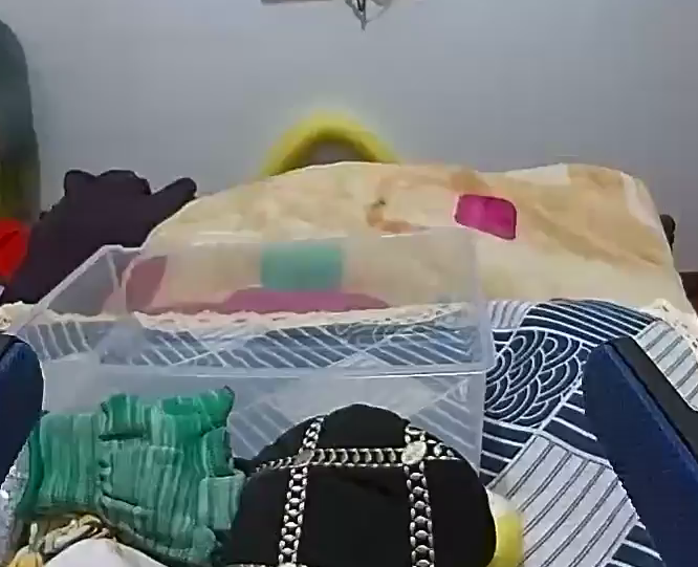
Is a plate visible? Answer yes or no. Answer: No.
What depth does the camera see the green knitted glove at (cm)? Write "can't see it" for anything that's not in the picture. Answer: 24.8cm.
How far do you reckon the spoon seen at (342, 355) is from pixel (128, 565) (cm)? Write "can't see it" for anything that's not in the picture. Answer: can't see it
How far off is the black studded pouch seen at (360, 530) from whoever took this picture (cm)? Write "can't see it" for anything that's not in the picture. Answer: 21.6cm.
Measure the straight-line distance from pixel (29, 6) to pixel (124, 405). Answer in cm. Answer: 179.2cm.
